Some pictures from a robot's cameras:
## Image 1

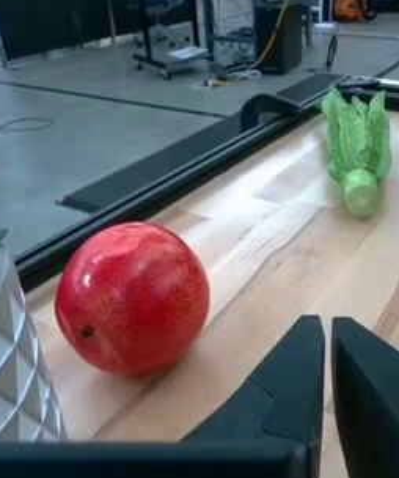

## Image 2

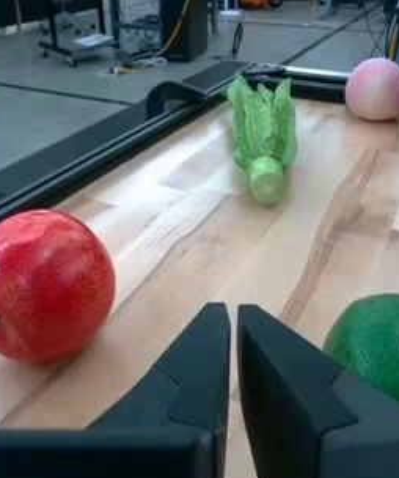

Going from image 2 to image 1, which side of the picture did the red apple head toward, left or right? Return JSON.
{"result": "right"}
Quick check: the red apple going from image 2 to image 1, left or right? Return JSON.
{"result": "right"}
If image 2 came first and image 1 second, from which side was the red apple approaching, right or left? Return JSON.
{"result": "left"}
